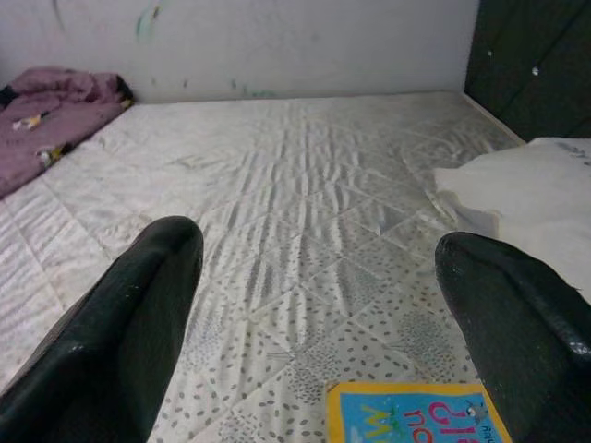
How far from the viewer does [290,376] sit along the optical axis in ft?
1.518

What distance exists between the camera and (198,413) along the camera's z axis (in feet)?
1.409

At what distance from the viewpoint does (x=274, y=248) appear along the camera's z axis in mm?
673

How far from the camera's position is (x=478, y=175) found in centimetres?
64.6

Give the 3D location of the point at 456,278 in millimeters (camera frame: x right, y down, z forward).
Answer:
(40, 15, 94)

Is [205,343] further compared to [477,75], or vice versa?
[477,75]

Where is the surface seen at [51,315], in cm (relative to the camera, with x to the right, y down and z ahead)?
(-37.3, 14.6, 56.9)

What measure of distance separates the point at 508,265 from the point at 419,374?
43.6cm

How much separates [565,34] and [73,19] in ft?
5.005

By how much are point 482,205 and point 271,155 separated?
57.0 centimetres

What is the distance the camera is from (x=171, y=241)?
8.5cm

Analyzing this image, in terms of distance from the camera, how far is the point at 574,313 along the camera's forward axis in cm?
6.3

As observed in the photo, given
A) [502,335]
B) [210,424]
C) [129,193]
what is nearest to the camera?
[502,335]

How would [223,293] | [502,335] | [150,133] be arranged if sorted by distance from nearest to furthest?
[502,335] < [223,293] < [150,133]

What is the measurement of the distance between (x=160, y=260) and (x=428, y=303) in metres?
0.539

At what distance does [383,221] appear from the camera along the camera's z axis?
728 millimetres

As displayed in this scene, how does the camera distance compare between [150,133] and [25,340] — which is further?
[150,133]

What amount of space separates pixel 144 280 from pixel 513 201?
57.7 cm

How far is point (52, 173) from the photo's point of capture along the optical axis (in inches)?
39.10

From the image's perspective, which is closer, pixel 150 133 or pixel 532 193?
pixel 532 193

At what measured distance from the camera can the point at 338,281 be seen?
59.7 centimetres

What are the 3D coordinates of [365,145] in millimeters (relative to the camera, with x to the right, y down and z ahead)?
(189, -204, 1029)

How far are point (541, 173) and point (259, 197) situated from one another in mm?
523
